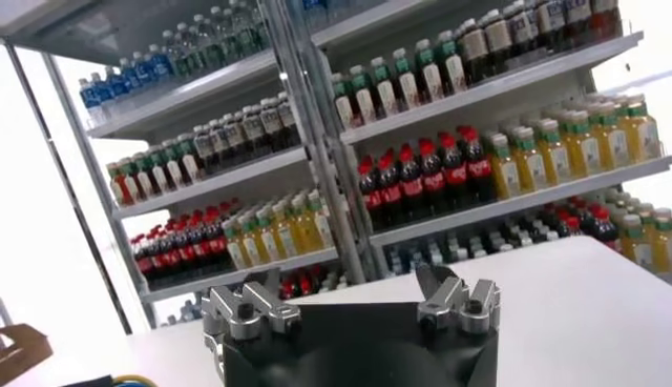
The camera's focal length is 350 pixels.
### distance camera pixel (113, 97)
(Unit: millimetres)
1375 mm

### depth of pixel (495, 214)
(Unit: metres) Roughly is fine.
1.07 m

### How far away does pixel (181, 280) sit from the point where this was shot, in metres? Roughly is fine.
1.38 m

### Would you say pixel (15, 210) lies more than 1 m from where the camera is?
yes

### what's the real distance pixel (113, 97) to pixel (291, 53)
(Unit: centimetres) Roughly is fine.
83 cm

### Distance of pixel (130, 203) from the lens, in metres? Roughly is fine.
1.40 m

